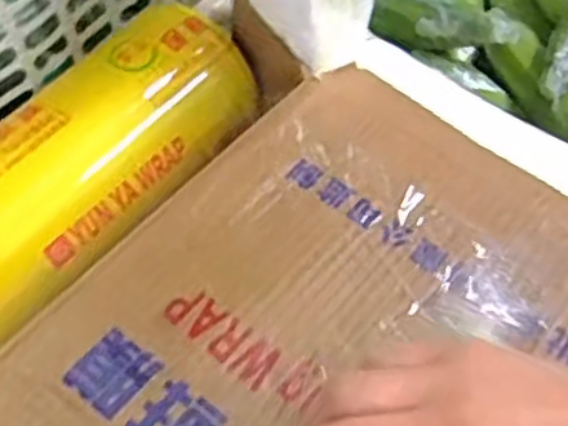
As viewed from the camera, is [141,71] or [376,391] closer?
[376,391]

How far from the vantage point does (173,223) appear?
440 mm

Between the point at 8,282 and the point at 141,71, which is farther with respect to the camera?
the point at 141,71

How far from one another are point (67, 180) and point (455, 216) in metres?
0.213

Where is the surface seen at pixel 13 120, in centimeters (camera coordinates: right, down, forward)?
(-15.0, -5.2, 49.2)

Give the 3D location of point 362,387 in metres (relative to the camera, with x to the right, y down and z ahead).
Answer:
(0.028, 0.062, 0.297)

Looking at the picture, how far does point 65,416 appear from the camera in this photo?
0.383 meters

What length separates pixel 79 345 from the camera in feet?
1.318

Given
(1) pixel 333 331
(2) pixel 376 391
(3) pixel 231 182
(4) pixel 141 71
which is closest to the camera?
(2) pixel 376 391

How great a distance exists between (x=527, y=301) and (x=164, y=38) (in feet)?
0.871

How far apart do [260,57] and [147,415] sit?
0.242 metres

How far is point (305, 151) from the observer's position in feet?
1.510

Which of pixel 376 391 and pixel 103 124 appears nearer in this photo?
pixel 376 391

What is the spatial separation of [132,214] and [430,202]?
17.3 cm

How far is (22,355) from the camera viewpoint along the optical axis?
0.397 meters

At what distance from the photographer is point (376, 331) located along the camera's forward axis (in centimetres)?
39.9

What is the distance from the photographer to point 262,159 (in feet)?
1.516

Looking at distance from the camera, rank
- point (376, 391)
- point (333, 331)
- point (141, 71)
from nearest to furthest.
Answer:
point (376, 391), point (333, 331), point (141, 71)

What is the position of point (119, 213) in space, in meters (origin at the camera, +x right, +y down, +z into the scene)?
(-0.092, 0.001, 0.492)

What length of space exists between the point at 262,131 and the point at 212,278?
9.8cm

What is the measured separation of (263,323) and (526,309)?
0.418ft

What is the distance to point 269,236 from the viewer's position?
0.432m

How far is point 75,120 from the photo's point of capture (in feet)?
1.594
